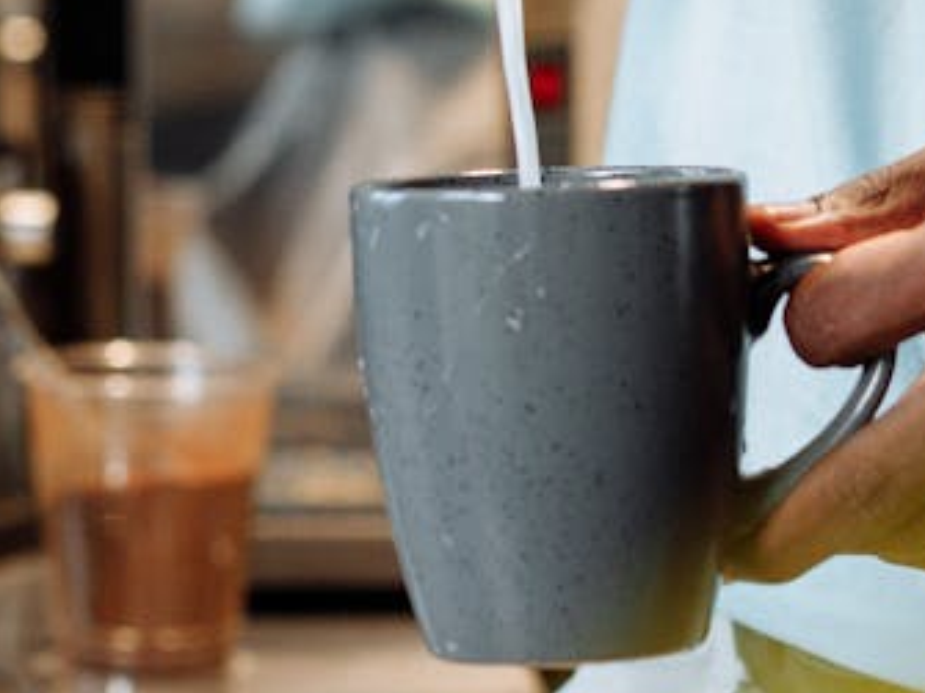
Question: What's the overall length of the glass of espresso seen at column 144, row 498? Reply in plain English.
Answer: Best guess, 0.11 m.

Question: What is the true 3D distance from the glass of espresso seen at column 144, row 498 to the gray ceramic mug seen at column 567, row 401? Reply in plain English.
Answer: That's roughly 0.83 m.

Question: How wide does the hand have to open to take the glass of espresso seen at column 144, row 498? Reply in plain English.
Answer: It measures about 0.07 m.

